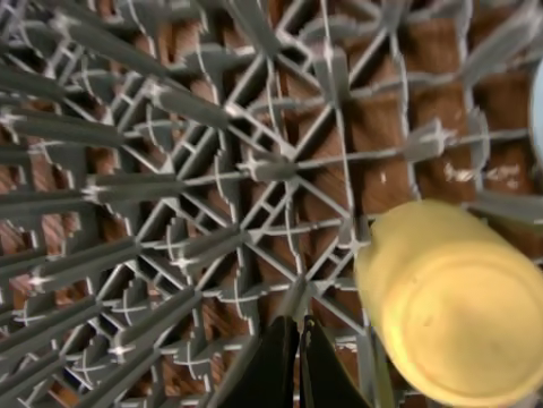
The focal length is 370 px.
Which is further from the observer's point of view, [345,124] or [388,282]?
[345,124]

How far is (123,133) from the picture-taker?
0.256m

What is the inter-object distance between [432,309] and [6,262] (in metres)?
0.272

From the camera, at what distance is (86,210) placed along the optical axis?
0.267m

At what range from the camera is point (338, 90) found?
0.657 ft

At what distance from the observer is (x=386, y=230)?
0.557ft

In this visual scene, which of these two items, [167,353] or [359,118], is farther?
[167,353]

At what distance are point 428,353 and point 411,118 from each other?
14.3cm

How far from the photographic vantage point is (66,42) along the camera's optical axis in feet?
0.847

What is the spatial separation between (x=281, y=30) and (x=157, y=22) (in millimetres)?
87

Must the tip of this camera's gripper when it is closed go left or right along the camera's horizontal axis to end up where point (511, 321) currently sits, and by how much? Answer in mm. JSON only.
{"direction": "right", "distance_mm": 72}

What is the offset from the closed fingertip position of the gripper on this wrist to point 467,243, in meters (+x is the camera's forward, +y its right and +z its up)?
(0.026, 0.061, 0.021)

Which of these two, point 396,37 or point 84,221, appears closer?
point 396,37

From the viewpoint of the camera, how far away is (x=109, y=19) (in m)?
0.250

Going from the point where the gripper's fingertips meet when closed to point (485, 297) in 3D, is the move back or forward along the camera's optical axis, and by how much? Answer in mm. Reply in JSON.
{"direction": "forward", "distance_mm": 21}

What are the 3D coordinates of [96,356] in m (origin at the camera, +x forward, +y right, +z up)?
(0.265, -0.122, -0.107)

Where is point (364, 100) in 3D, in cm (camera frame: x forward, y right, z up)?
(22.1, 5.7, 6.3)

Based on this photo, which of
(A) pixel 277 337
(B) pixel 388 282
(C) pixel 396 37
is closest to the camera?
(A) pixel 277 337

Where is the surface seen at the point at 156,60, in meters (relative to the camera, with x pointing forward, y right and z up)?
(0.239, -0.072, 0.091)

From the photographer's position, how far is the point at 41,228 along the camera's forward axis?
0.909 feet

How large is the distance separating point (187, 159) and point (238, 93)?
55mm

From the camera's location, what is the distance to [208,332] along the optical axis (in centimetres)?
25.7

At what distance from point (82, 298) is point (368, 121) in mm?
225

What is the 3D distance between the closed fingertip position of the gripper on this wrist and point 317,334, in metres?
0.016

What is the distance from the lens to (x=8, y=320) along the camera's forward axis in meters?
0.280

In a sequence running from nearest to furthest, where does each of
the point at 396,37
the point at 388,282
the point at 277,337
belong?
the point at 277,337
the point at 388,282
the point at 396,37

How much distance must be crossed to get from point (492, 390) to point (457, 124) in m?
0.149
